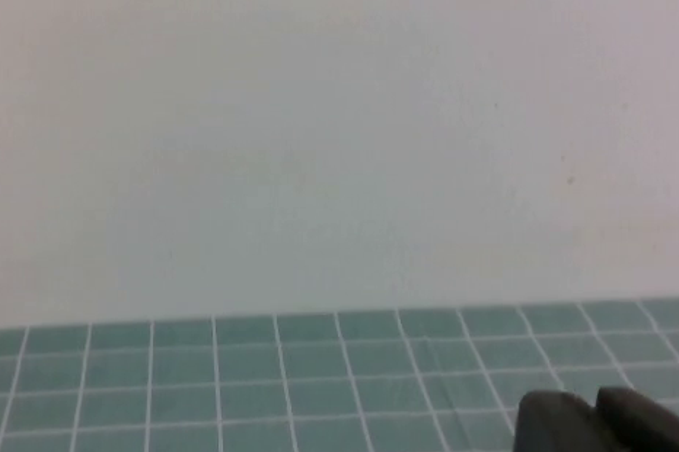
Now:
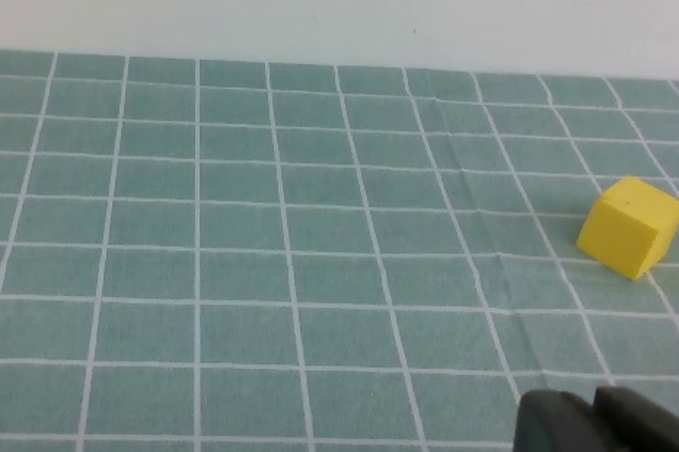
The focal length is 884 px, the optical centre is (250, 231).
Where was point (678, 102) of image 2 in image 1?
[646, 322]
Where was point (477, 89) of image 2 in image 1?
[463, 325]
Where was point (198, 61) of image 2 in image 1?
[214, 320]
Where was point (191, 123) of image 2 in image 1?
[212, 384]
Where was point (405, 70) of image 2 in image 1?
[398, 312]
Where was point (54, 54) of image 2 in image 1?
[89, 326]
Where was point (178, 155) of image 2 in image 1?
[202, 418]
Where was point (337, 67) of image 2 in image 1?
[337, 314]
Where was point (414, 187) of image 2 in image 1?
[414, 431]
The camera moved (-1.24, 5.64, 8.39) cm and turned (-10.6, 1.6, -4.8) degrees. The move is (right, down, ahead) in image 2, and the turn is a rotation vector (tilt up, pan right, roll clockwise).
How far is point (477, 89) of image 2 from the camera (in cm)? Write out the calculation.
In image 1: (463, 325)
Lens distortion: small
Without the rotation = (463, 325) rotated by (10.6, -1.6, 4.8) degrees = (434, 177)
Shift in y = 177 − 89 = 88 px
Pixels from centre = 177 − 231 = -54 px
Depth = (focal length × move down − pixels from centre × move ahead) ÷ shift = (884 × 5.64 − (-54) × 8.39) ÷ 88 = (4985.76 − (-453.06)) ÷ 88 = 5438.82 ÷ 88 = 61.8 cm
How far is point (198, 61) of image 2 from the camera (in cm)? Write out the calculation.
In image 1: (214, 320)
Lens distortion: small
Without the rotation = (214, 320) rotated by (10.6, -1.6, 4.8) degrees = (189, 152)
Shift in y = 152 − 61 = 91 px
Pixels from centre = 152 − 231 = -79 px
Depth = (focal length × move down − pixels from centre × move ahead) ÷ shift = (884 × 5.64 − (-79) × 8.39) ÷ 91 = (4985.76 − (-662.81)) ÷ 91 = 5648.57 ÷ 91 = 62.1 cm
